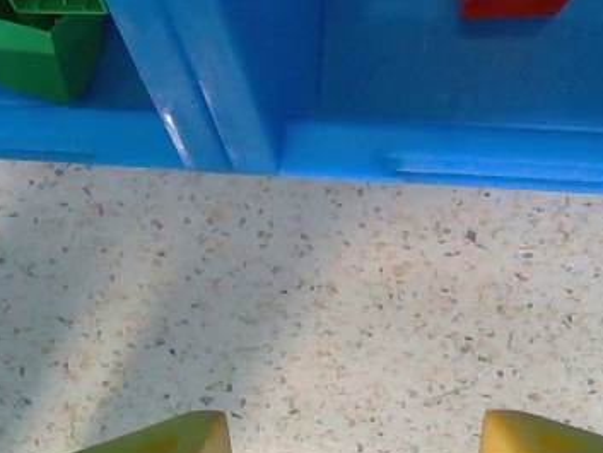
Is the tray at (530, 152) less than 11 cm from the camera?
No
the depth at the point at (549, 40) (cm)? Just the number.
21
Depth to the point at (72, 315), please. In cm, please. Just the number.
25
Compute the norm of the vector from the point at (38, 209) to the tray at (530, 152). In cm, please. Just the number.
18
Estimate the distance from the camera to the point at (38, 209). In cm, please. Just the number.
25
depth from camera for the point at (16, 231)
In cm, please. Just the number.
25
